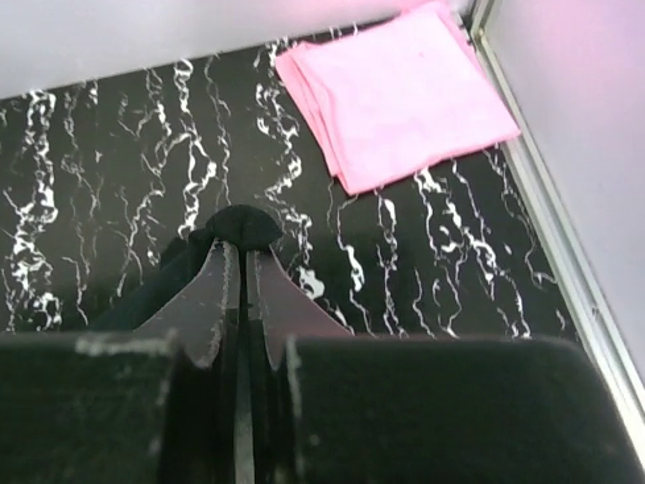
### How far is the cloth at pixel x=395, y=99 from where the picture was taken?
about 65.2 cm

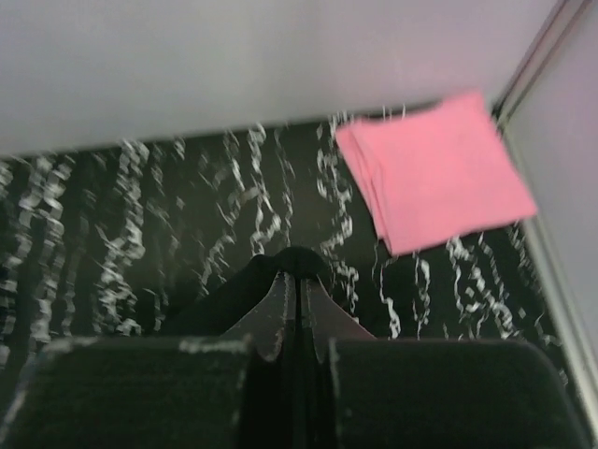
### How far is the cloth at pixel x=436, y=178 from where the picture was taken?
about 54.8 cm

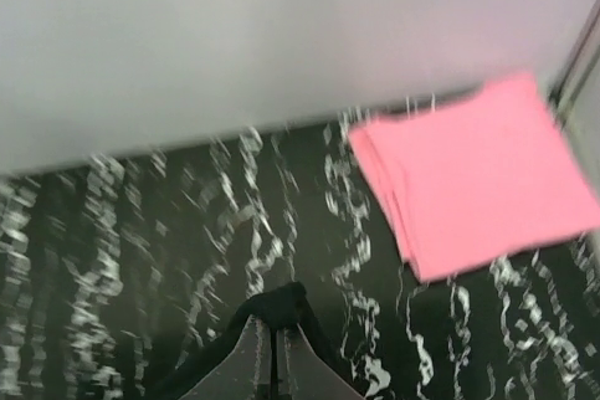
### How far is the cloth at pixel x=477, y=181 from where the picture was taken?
about 57.7 cm

